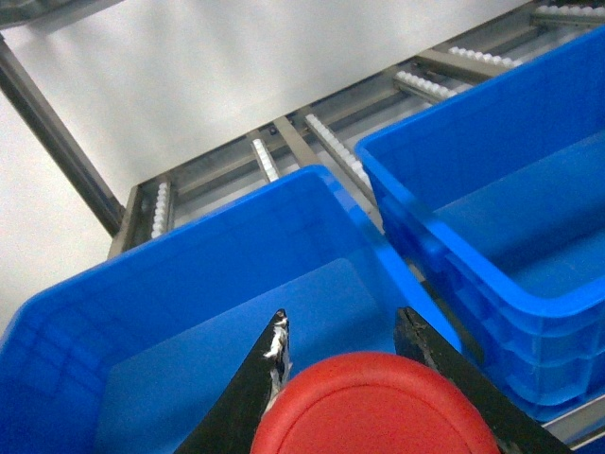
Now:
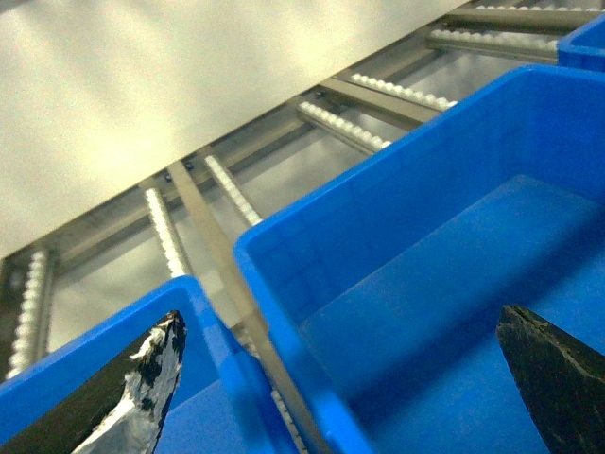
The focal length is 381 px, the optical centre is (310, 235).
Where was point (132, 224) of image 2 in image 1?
[239, 168]
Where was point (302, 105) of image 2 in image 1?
[398, 74]
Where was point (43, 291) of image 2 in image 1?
[168, 212]
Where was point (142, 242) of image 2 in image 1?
[247, 185]
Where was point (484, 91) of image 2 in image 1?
[590, 34]
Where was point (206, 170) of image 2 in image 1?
[306, 127]
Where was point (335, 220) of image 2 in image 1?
[437, 139]
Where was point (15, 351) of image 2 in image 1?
hidden
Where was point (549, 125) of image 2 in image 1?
out of view
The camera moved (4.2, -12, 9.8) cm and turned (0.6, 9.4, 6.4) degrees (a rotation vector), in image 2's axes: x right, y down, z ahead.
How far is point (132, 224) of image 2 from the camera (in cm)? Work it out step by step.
Same point in image 1: (239, 168)
Lens distortion: small
Corrected for the turn = (239, 168) rotated by (-0.6, -9.4, -6.4) degrees = (165, 181)
Shift in y = 181 - 224 = -43 px
Pixels from centre = 181 - 235 = -54 px
Depth = (focal length * move down - pixels from centre * move ahead) / shift = (381 * (-12) - (-54) * 9.8) / (-43) = (-4572 - (-529.2)) / (-43) = -4042.8 / (-43) = 94.0 cm
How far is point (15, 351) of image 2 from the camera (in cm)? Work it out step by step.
Same point in image 1: hidden, so can't triangulate
Estimated depth ≈ 68.3 cm
